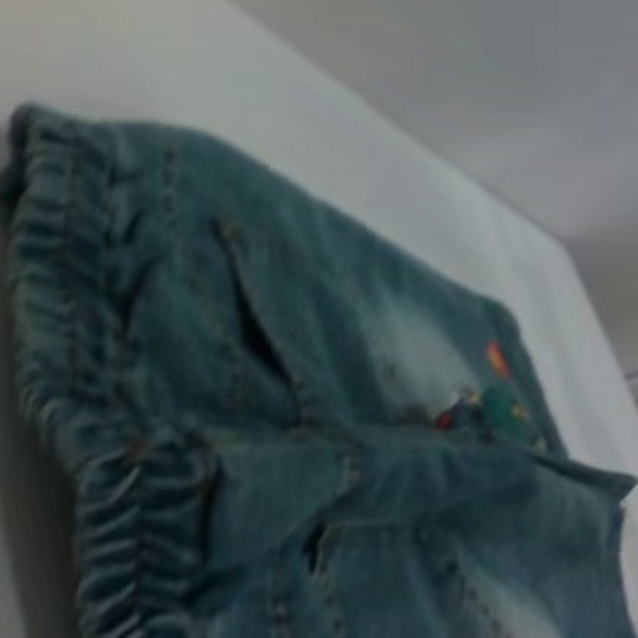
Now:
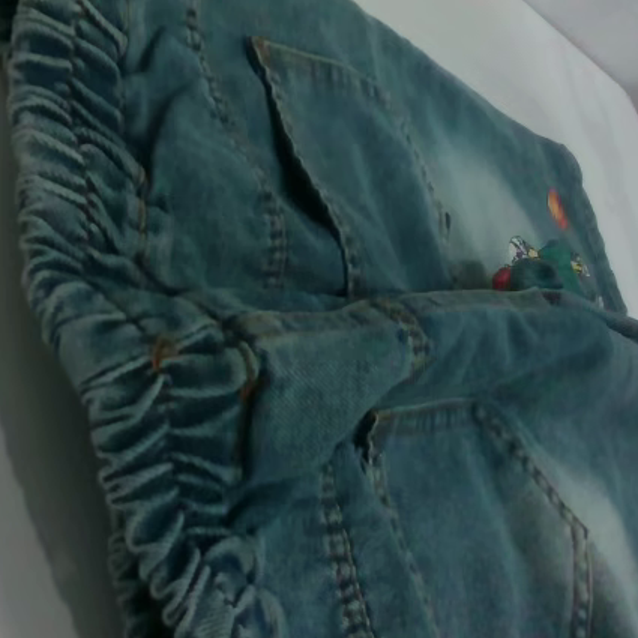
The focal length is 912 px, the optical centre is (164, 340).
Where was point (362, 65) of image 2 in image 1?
[312, 237]
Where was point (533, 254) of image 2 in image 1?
[474, 399]
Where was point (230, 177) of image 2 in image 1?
[197, 330]
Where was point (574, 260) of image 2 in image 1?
[514, 406]
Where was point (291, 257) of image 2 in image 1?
[249, 397]
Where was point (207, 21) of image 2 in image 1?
[180, 205]
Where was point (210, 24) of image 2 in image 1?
[183, 207]
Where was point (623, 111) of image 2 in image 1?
[562, 274]
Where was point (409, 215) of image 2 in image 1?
[356, 364]
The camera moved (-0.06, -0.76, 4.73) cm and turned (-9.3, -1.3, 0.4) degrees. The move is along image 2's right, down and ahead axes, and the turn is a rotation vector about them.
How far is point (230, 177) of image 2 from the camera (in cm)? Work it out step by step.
Match in image 1: (197, 330)
Lens distortion: small
Corrected for the turn = (197, 330) rotated by (9.3, 1.3, -0.4) degrees = (218, 180)
Parallax in x = 218 − 230 = -12 px
Pixels from centre = 218 − 164 = 54 px
Depth = (focal length × move right − pixels from centre × move ahead) / parallax = (912 × (-0.06) − 54 × 4.73) / (-12) = (-54.72 − 255.42) / (-12) = -310.14 / (-12) = 25.8 cm
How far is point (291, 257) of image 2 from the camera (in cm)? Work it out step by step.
Match in image 1: (249, 397)
Lens distortion: small
Corrected for the turn = (249, 397) rotated by (9.3, 1.3, -0.4) degrees = (270, 248)
Parallax in x = 270 − 291 = -21 px
Pixels from centre = 270 − 164 = 106 px
Depth = (focal length × move right − pixels from centre × move ahead) / parallax = (912 × (-0.06) − 106 × 4.73) / (-21) = (-54.72 − 501.38) / (-21) = -556.1 / (-21) = 26.5 cm
